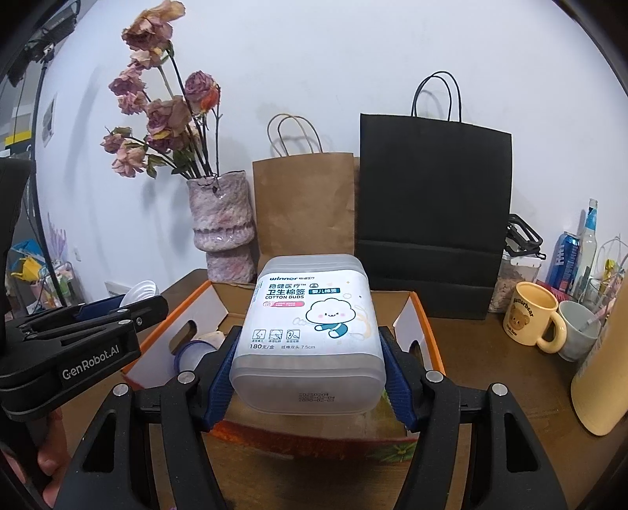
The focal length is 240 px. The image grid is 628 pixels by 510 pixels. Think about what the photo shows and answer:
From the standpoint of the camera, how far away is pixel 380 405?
0.758ft

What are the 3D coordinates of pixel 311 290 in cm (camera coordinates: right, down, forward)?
(0.0, 1.2, 11.4)

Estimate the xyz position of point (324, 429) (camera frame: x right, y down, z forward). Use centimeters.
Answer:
(1.4, 17.2, 21.0)

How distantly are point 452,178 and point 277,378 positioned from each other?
1.153 feet

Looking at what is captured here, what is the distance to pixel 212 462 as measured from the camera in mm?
165

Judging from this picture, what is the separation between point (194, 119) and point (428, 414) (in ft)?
1.445

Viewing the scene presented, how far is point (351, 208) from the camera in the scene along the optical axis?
0.408m

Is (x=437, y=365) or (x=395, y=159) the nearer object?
(x=437, y=365)

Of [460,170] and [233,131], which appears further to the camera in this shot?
[233,131]

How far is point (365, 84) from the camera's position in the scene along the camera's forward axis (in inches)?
13.88

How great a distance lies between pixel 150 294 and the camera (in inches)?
6.17

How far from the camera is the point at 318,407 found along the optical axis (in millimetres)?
91

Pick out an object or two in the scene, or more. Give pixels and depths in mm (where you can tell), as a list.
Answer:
- yellow bear mug (530, 318)
- translucent cotton bud container (310, 337): 91 mm

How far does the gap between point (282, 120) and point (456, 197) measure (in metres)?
0.336

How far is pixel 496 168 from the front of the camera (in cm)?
26.0

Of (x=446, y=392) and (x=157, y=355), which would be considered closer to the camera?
(x=446, y=392)

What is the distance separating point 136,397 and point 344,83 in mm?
514

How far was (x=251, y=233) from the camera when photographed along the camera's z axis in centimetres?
47.5
